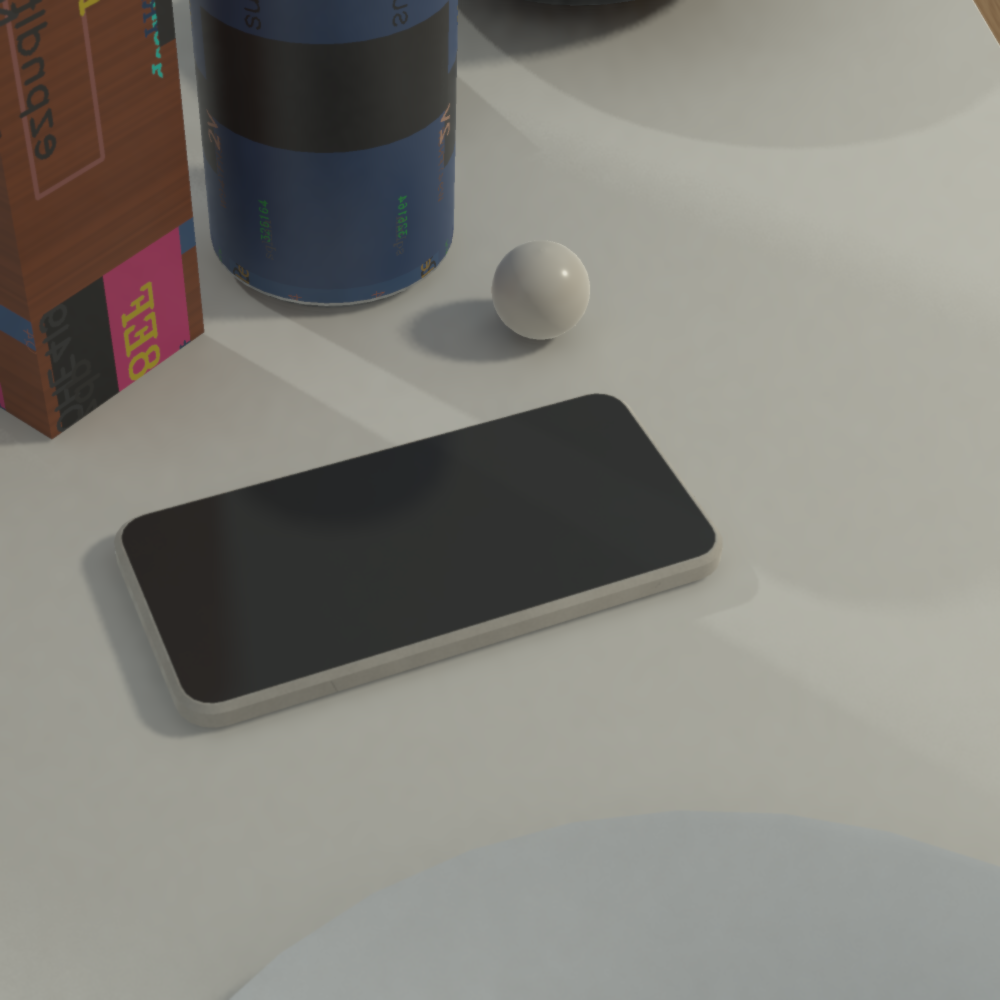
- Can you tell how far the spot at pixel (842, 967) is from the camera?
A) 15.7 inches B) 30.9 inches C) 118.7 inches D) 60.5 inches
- A
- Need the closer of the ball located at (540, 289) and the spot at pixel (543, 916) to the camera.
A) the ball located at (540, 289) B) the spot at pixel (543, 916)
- B
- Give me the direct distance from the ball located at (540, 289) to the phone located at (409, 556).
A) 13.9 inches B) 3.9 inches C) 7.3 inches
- B
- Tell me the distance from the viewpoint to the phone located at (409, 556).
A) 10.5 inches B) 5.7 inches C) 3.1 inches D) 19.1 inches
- D
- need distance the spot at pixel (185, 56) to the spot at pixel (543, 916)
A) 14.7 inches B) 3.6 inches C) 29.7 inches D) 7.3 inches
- A
